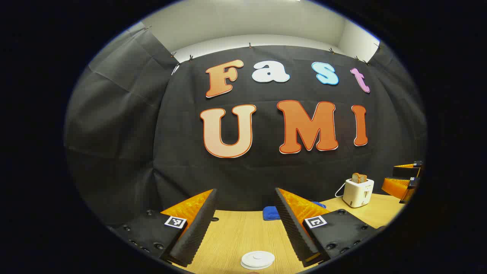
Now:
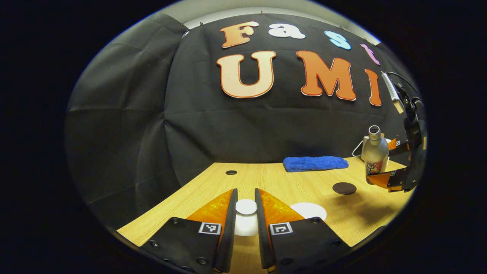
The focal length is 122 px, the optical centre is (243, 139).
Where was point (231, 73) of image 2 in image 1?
[212, 130]
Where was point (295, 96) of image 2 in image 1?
[274, 153]
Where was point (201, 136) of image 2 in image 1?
[187, 186]
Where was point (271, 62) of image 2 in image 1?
[251, 119]
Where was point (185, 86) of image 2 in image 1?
[172, 138]
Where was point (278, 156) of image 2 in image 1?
[258, 207]
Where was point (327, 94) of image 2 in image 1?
[306, 149]
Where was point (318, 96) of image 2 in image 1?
[297, 153]
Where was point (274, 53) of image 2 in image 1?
[254, 107]
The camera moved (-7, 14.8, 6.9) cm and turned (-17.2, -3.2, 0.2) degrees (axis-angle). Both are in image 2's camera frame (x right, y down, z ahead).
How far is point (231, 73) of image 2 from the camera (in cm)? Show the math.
Match in image 1: (212, 130)
Lens distortion: too large to triangulate
Estimated depth: about 57.9 cm
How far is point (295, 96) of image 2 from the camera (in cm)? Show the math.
Match in image 1: (274, 153)
Lens distortion: too large to triangulate
Estimated depth: about 55.0 cm
